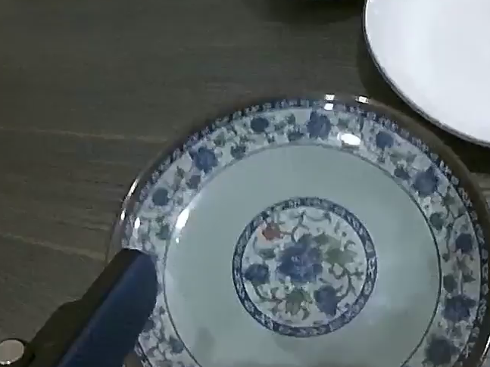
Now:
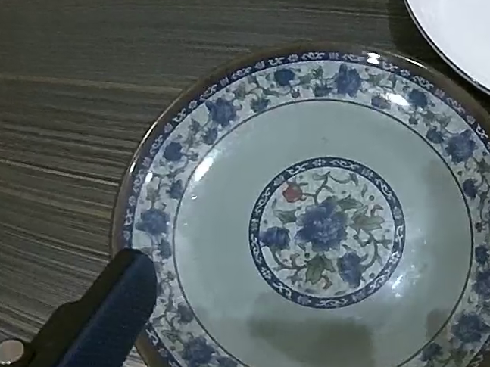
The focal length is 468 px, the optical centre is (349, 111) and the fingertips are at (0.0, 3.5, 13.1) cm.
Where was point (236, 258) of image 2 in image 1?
[221, 293]
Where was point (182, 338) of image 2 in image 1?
out of view
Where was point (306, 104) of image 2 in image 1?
[281, 148]
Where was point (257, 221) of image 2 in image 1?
[240, 258]
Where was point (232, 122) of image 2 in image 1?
[214, 168]
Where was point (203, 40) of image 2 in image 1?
[185, 91]
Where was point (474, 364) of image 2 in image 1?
out of view
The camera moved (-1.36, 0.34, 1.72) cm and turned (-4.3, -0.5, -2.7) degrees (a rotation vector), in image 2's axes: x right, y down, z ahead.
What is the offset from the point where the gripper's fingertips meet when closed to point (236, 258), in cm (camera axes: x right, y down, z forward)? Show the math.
In image 1: (221, 293)
Lens distortion: too large to triangulate
Depth by eye ≈ 20.6 cm
Right of the camera ≈ -5.2 cm
Down from the camera ≈ 6.8 cm
Offset = (right, down, depth) − fingertips = (-5.2, 6.8, 20.6) − (0.0, 3.5, 13.1) = (-5.2, 3.3, 7.5) cm
Would the fingertips close on that exact spot? no
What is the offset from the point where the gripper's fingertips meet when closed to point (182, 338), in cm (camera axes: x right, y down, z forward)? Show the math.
In image 1: out of view, so can't triangulate
Depth by eye ≈ 18.3 cm
Right of the camera ≈ -7.5 cm
Down from the camera ≈ 10.2 cm
Offset = (right, down, depth) − fingertips = (-7.5, 10.2, 18.3) − (0.0, 3.5, 13.1) = (-7.5, 6.7, 5.2) cm
Would the fingertips close on that exact spot? no
